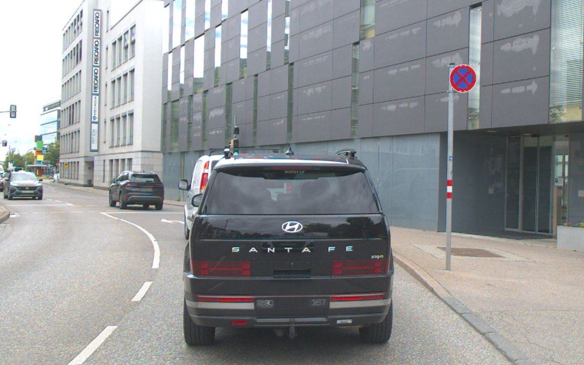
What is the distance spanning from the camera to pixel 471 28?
19.1 metres

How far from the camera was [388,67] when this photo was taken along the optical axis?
22.9m

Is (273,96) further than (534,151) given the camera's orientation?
Yes

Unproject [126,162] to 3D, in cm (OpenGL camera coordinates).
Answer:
(-1389, 164, -6022)

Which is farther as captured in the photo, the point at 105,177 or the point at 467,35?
the point at 105,177

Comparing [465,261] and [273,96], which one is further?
[273,96]

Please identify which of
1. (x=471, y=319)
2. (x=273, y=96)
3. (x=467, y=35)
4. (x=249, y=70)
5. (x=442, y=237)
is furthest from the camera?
(x=249, y=70)

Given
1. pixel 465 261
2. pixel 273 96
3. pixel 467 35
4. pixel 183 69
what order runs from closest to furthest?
pixel 465 261, pixel 467 35, pixel 273 96, pixel 183 69

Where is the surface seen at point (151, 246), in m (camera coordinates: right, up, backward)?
(-3.02, -1.33, -15.49)

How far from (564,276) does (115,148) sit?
190ft

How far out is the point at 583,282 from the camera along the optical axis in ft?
33.3

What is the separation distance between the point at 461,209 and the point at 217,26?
2232 cm

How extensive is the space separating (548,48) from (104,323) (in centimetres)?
1269

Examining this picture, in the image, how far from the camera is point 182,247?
15315 millimetres

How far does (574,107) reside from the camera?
15.9m

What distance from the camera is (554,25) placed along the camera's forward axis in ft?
53.5

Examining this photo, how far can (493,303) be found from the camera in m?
8.39

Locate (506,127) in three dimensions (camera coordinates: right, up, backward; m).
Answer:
(5.52, 1.35, -18.06)

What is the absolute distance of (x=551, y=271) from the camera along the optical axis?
1125 centimetres

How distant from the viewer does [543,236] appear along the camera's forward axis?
62.4 feet

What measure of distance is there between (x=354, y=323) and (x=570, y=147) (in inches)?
607

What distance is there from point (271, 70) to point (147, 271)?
71.0 ft

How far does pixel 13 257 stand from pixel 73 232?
5581 mm
